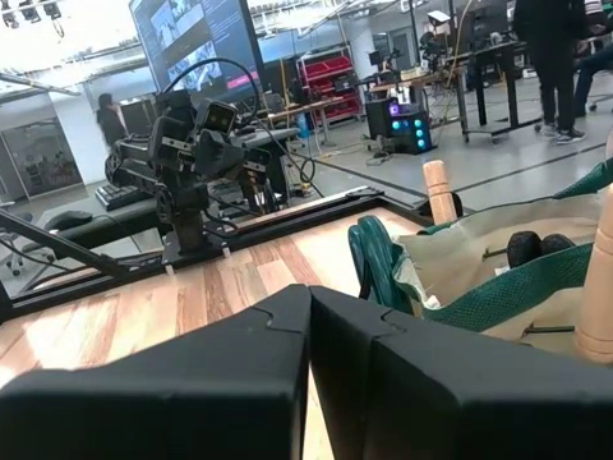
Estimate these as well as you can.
Operator: Please give distance of the spot at pixel <217, 431> from the spot at pixel <503, 247>. (Unit: centimeters)
Robot: approximately 29 centimetres
Operator: Which lies at a shorter distance from the camera: the spot at pixel <217, 431> or the spot at pixel <18, 24>?
Robot: the spot at pixel <217, 431>
Operator: What is the direct line distance between the spot at pixel <44, 23> and the spot at pixel <388, 101> in centimeters?
Robot: approximately 374 centimetres
Operator: How far is the spot at pixel <44, 23> from where the picture was taken in centimeters?
Robot: approximately 404 centimetres
